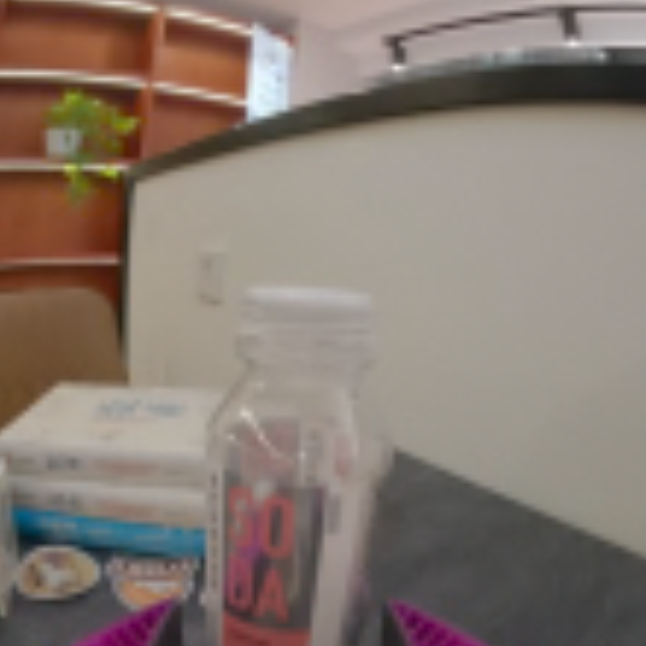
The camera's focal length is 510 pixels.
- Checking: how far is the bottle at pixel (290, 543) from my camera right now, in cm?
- ~12.3 centimeters.
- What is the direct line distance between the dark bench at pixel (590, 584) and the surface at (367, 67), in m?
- ~3.099 meters.
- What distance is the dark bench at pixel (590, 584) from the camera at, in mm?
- ~319 millimeters.
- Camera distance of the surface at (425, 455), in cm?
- ~55.6 centimeters.
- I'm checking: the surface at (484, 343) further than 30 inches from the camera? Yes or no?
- No.
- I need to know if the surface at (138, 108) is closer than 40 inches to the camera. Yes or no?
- No.
